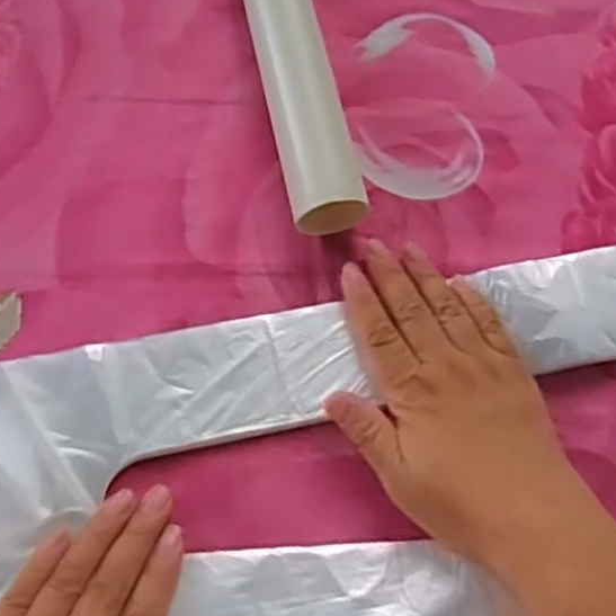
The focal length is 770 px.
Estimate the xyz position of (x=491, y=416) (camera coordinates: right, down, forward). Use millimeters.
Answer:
(82, 46, 355)

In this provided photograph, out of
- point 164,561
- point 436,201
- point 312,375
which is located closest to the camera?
point 164,561

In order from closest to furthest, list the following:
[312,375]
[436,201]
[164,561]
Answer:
[164,561] → [312,375] → [436,201]

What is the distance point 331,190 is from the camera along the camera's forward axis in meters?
0.393

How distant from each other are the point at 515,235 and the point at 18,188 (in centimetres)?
26.9

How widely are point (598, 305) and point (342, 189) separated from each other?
14.2cm

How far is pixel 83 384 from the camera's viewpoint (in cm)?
36.8

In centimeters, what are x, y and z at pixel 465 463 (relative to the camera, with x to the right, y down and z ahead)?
(6.8, 6.5, 34.6)

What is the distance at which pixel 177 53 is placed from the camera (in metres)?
0.443

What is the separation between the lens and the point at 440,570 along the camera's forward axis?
36.1 cm

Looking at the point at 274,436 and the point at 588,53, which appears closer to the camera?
the point at 274,436

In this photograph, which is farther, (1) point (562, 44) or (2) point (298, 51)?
(1) point (562, 44)

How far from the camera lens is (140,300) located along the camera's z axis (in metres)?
0.396

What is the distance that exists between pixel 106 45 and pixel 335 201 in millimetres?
175

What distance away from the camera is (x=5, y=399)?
350 millimetres

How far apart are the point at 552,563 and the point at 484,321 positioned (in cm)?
11.3

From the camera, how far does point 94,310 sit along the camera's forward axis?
39.2cm

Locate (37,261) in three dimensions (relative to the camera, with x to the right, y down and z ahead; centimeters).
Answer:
(-13.9, -2.4, 39.7)

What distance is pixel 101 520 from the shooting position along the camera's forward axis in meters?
0.351

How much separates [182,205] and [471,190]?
0.161 meters

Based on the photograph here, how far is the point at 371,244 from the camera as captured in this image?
1.328ft

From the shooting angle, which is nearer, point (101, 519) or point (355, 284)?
point (101, 519)

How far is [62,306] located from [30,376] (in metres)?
0.045
